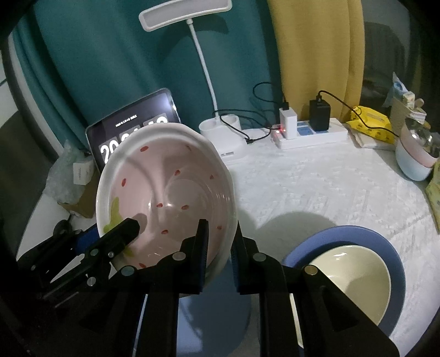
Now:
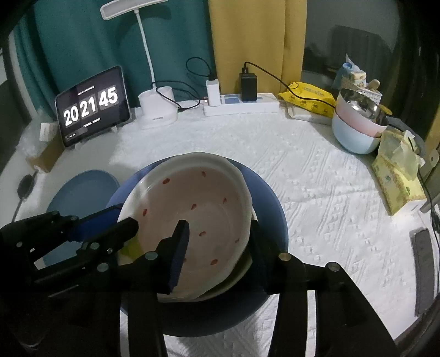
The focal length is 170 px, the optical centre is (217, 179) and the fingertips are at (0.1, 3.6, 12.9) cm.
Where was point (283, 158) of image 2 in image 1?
[368, 198]
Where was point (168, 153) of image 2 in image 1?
[260, 201]
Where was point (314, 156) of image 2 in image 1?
[388, 191]
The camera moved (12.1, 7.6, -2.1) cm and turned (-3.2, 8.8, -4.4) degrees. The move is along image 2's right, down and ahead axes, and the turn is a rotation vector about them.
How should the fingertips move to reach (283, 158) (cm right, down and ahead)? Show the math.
Same point in image 1: (368, 198)
Lens distortion: too large to triangulate
Depth ≈ 27.7 cm
Right of the camera ≈ 11.4 cm
Down from the camera ≈ -3.6 cm
Offset = (right, down, depth) - fingertips = (11.4, -3.6, 27.7) - (0.1, 3.6, 12.9) = (11.3, -7.2, 14.8) cm
Between the fingers? no
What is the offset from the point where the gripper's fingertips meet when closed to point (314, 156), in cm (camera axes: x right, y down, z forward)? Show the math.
Same point in image 1: (388, 191)
Lens distortion: too large to triangulate
Depth ≈ 27.3 cm
Right of the camera ≈ 17.7 cm
Down from the camera ≈ -4.1 cm
Offset = (right, down, depth) - fingertips = (17.7, -4.1, 27.3) - (0.1, 3.6, 12.9) = (17.6, -7.7, 14.4) cm
Between the fingers? no
